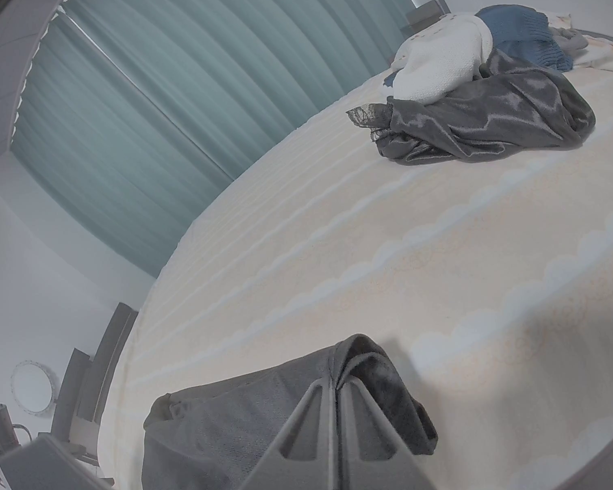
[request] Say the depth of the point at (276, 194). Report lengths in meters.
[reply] The depth is 0.435 m.
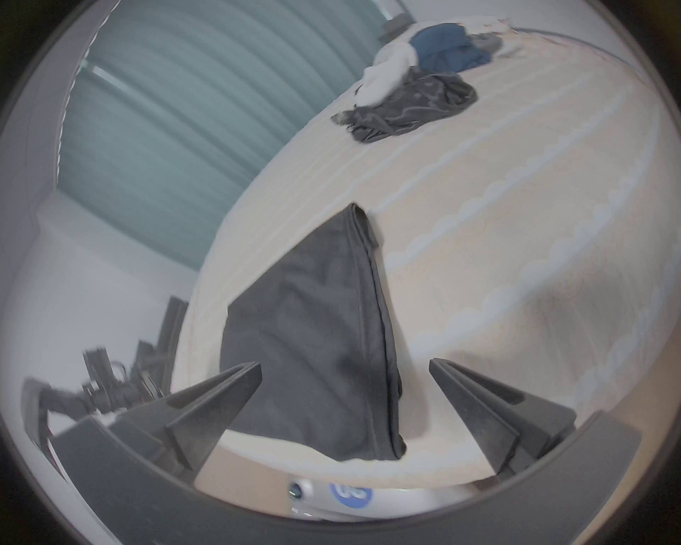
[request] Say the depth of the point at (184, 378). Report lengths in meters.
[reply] The depth is 0.475 m.
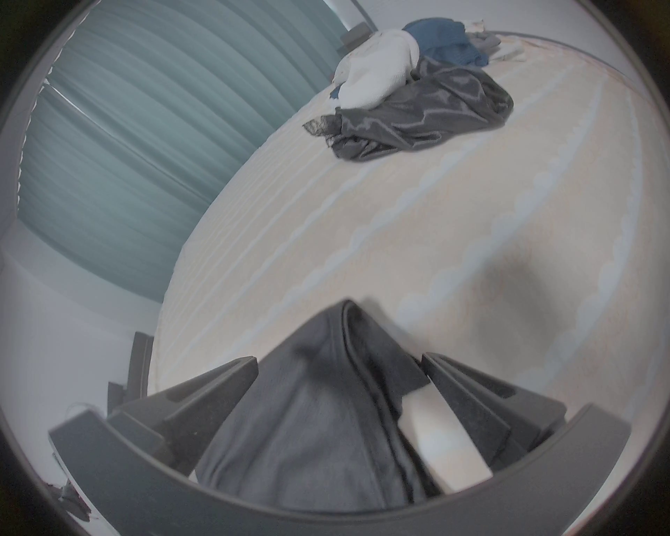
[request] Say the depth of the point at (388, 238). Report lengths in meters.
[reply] The depth is 0.140 m.
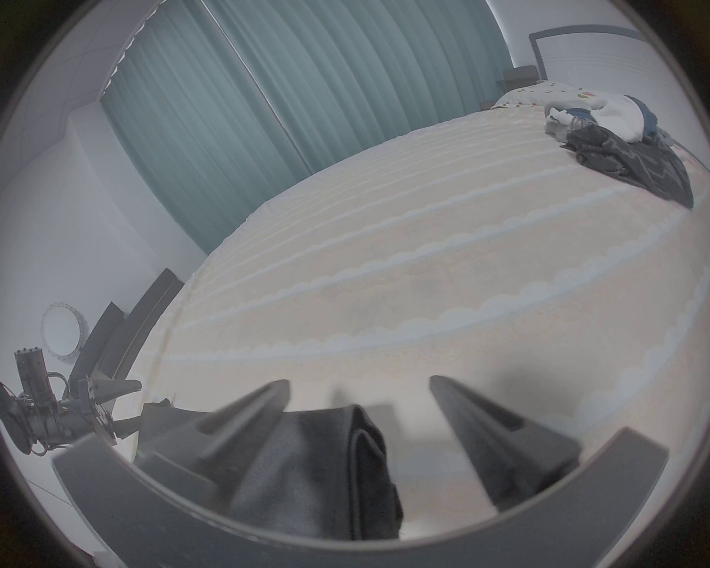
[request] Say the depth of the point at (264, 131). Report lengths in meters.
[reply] The depth is 1.085 m.
